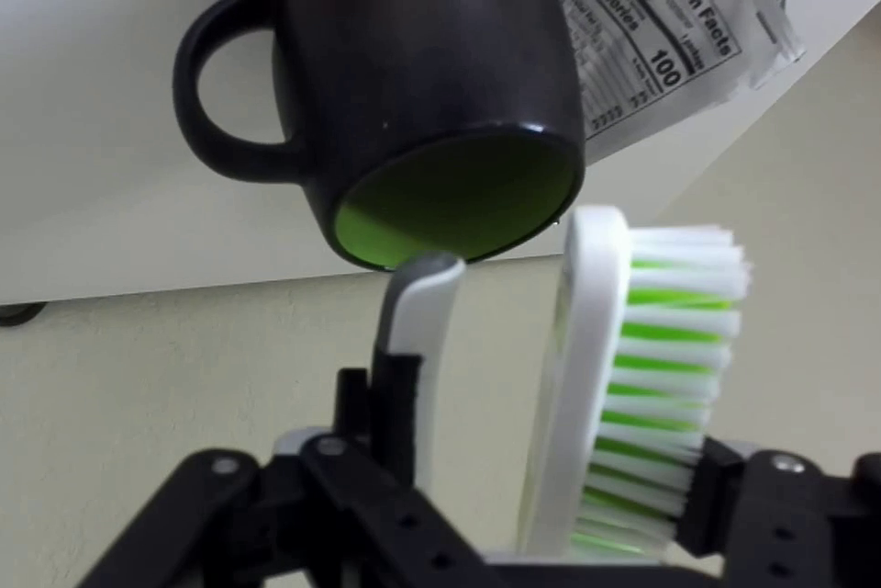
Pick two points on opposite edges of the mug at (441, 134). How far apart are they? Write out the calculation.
True size ≈ 12.6 cm
Edges: (183, 134), (584, 134)
Size in the image = 584 − 183 = 401 px
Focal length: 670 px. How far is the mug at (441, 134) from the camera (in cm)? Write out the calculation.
Distance = focal length × true size / size in the image = 670 × 12.6 / 401 = 21.1 cm
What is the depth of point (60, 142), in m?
0.318
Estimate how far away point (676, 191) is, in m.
0.482
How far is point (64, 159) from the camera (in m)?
0.330
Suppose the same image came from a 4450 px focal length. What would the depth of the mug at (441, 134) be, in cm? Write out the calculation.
Distance = focal length × true size / size in the image = 4450 × 12.6 / 401 = 139.8 cm
